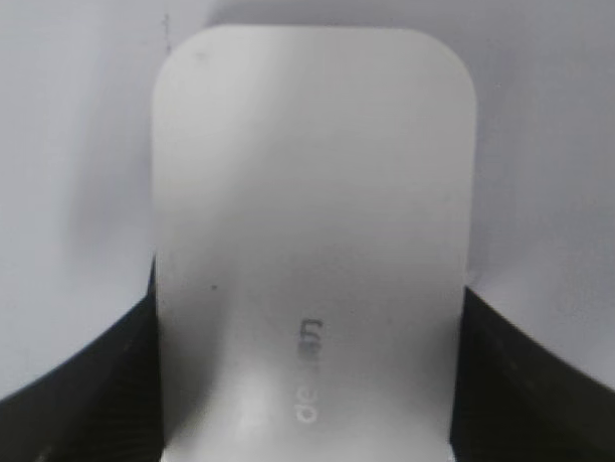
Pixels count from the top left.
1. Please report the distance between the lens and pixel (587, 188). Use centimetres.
around 11.6 centimetres
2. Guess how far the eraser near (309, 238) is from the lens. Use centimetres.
around 9.8 centimetres
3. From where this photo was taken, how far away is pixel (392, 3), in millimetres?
around 107 millimetres
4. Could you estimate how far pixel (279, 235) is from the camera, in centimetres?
around 9.8 centimetres
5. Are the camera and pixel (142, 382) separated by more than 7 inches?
nope
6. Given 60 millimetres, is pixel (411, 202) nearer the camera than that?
nope
